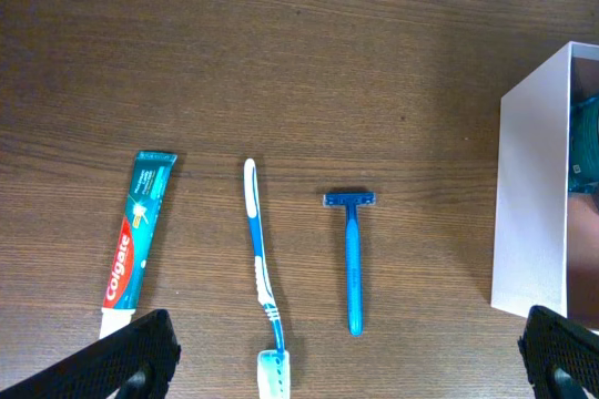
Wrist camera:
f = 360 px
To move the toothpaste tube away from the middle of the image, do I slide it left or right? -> left
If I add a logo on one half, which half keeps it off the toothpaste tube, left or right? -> right
